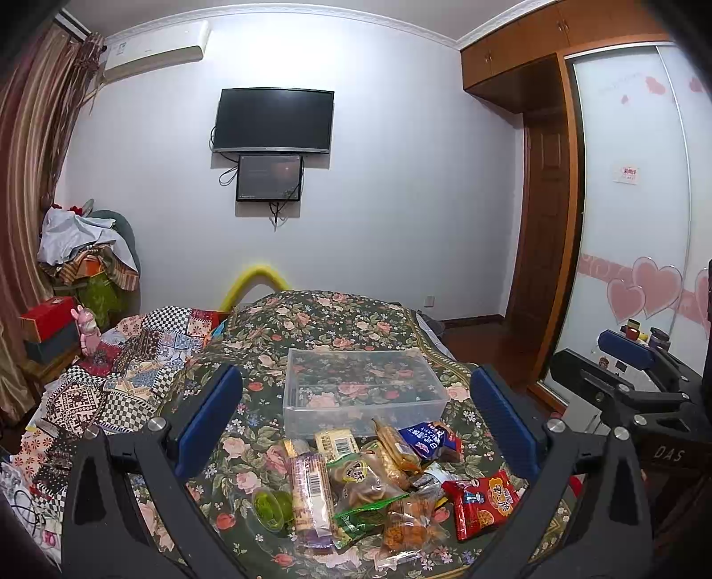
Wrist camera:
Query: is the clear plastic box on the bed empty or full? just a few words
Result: it's empty
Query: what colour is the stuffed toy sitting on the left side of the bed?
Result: the stuffed toy is pink.
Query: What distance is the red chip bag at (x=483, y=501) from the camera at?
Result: About 231mm.
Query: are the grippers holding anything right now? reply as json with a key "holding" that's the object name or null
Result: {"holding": null}
